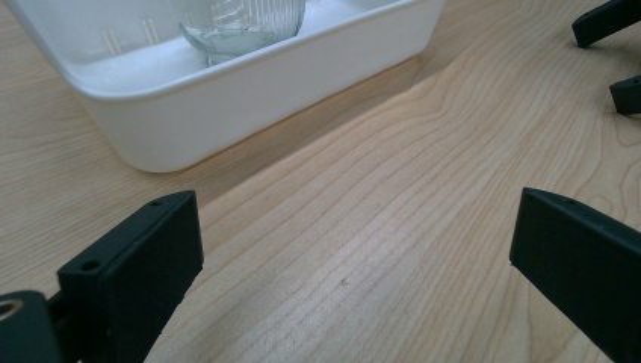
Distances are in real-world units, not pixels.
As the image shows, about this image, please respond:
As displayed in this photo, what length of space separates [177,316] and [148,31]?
193 millimetres

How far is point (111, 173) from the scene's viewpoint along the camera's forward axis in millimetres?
152

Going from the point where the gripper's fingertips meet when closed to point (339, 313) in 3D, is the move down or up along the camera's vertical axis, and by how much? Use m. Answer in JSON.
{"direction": "down", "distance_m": 0.040}

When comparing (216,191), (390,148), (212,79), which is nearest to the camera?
(212,79)

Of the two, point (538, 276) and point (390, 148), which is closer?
point (538, 276)

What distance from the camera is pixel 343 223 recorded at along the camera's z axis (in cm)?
14.3

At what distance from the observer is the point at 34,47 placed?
0.217m

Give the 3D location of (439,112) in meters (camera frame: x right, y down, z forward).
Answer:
(0.072, -0.042, 0.199)

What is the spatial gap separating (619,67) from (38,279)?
15.02 inches

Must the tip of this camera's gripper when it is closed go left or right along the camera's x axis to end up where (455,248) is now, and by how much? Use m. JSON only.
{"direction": "right", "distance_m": 0.047}

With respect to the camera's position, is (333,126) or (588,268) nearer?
(588,268)

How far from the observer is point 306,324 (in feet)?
0.374

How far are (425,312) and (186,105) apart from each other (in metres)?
0.118

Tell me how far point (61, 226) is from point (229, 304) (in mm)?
79

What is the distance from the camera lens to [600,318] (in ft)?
0.222

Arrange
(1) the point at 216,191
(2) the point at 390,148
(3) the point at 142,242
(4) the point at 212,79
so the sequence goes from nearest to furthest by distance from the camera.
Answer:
(3) the point at 142,242
(4) the point at 212,79
(1) the point at 216,191
(2) the point at 390,148

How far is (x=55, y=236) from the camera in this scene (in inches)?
5.07

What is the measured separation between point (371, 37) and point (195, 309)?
15.3 centimetres

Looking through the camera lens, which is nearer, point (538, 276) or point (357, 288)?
point (538, 276)

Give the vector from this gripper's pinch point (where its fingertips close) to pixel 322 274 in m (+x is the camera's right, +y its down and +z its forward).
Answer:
(-0.009, 0.028, 0.013)

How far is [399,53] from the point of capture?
0.693 ft

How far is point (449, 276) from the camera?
0.129 meters

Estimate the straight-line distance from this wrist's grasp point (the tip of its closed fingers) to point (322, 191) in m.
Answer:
0.041

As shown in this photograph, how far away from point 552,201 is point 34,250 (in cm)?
17.4

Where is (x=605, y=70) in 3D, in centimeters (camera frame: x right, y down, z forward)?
(21.7, -8.5, 24.9)

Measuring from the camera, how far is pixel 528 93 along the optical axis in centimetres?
22.0

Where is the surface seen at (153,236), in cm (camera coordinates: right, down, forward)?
(-3.5, 1.2, 6.9)
